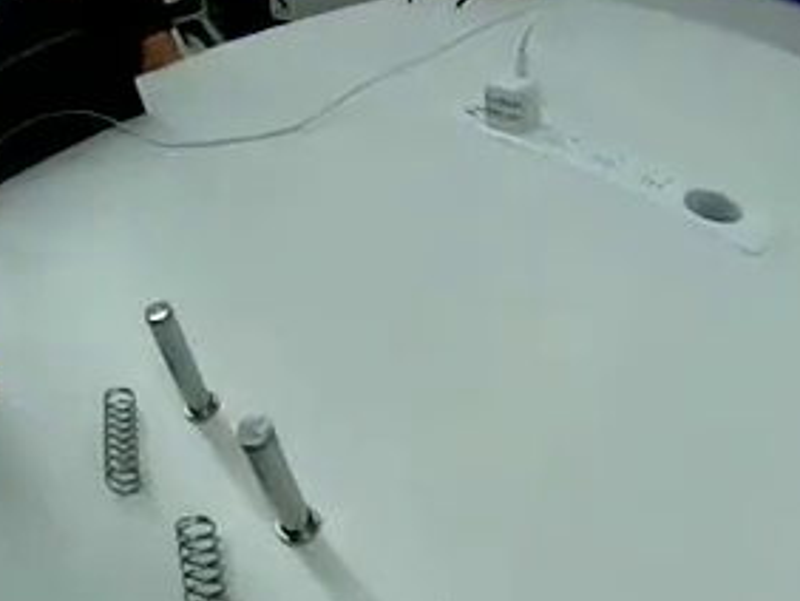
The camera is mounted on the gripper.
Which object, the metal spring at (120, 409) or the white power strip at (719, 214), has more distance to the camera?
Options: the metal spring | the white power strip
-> the white power strip
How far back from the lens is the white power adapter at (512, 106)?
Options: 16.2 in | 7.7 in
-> 16.2 in
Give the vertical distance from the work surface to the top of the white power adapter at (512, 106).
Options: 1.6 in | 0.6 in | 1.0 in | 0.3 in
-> 1.6 in
